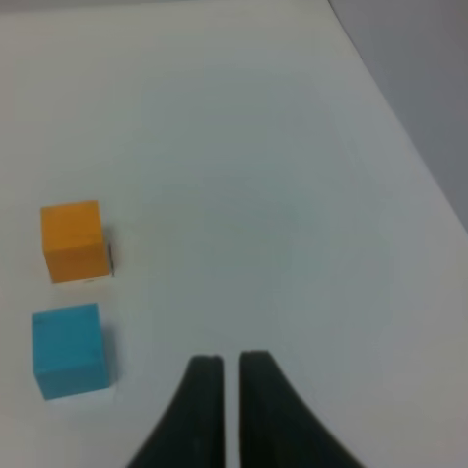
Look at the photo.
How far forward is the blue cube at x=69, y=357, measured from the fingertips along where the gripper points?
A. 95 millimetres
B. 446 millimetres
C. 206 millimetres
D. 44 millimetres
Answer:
C
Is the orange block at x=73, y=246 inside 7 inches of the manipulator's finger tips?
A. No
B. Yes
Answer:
A
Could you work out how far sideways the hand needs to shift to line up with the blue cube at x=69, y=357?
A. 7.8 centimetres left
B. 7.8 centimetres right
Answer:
A
